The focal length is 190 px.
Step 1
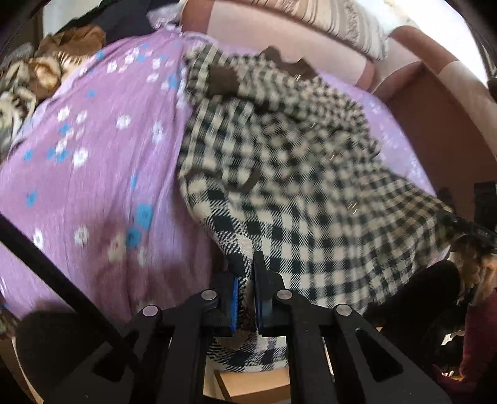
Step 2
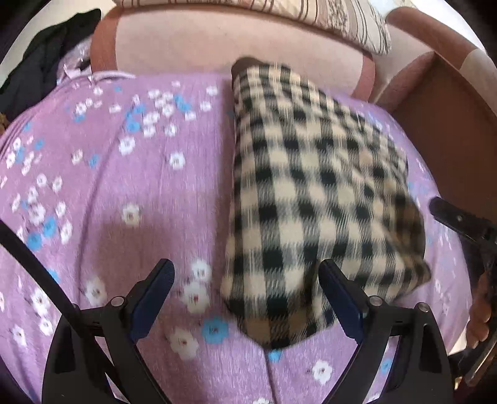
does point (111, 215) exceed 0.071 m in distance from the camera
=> yes
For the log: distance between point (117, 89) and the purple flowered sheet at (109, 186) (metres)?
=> 0.246 m
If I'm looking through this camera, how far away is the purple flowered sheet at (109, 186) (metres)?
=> 0.162 m
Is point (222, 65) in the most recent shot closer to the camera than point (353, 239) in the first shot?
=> no
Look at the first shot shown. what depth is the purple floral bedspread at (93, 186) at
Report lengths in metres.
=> 0.168 m
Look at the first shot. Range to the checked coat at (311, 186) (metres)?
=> 0.237 m
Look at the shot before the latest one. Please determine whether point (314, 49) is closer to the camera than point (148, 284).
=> no
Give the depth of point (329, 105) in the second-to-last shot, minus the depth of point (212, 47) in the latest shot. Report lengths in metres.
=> 0.066 m
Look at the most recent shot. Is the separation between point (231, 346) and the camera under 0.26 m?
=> yes
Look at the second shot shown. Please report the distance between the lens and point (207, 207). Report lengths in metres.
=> 0.180 m
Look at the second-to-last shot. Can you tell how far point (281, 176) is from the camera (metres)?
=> 0.242 m
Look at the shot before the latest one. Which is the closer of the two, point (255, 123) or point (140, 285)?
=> point (140, 285)
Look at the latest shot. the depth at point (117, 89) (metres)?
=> 0.249 m
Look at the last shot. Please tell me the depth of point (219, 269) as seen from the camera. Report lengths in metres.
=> 0.157 m
